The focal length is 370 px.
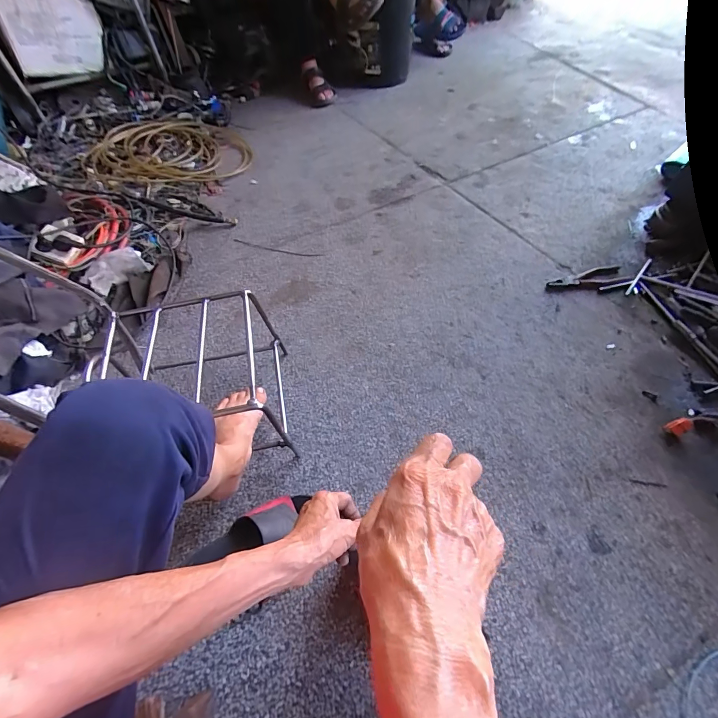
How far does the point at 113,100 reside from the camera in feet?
4.297

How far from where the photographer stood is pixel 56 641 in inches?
8.81

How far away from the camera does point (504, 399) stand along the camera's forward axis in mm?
746

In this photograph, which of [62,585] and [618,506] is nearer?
[62,585]

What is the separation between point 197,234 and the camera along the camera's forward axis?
1.056 meters

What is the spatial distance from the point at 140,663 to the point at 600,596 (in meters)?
0.596

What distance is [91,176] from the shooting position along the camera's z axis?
109.6 cm

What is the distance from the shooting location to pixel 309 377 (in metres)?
0.790

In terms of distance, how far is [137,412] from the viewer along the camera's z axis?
26.5cm

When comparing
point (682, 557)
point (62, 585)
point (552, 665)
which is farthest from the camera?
point (682, 557)

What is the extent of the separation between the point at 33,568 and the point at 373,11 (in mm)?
1754

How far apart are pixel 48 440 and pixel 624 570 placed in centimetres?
72.9

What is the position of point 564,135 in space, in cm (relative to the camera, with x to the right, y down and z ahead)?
(73.2, -79.8, 133.5)

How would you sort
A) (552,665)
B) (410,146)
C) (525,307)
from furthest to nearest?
(410,146) → (525,307) → (552,665)

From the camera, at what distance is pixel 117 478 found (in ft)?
0.831

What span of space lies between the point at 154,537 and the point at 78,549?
5.0 centimetres

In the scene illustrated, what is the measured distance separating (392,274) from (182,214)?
24.74 inches

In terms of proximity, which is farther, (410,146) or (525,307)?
(410,146)

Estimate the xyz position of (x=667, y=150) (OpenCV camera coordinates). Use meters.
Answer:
(0.975, -0.660, 1.185)

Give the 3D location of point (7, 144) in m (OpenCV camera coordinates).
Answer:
(-0.997, -0.607, 1.062)

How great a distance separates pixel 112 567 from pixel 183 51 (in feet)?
6.296

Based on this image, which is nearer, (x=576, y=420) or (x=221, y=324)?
(x=576, y=420)

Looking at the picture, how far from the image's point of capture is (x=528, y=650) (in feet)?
1.697
